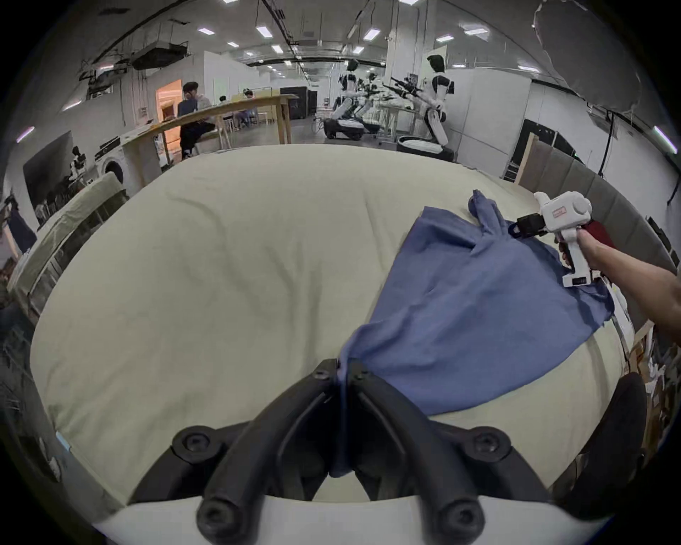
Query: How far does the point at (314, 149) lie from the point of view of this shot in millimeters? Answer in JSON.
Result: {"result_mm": 720}
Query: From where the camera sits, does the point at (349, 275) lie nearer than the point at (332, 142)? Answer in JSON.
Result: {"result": true}
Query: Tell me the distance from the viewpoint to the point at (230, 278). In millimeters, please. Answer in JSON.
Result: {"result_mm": 227}
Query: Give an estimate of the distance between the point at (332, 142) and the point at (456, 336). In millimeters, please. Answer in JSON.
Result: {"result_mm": 3640}
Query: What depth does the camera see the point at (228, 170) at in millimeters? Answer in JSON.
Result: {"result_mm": 534}
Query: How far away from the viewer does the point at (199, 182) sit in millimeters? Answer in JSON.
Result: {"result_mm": 474}
